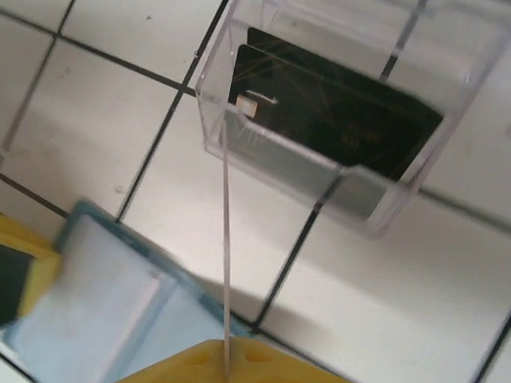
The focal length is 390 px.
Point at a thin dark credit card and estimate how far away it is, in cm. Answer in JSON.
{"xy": [347, 124], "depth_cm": 16.0}
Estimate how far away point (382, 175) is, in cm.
16.5
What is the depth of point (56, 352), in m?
0.232
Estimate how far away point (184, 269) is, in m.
0.217
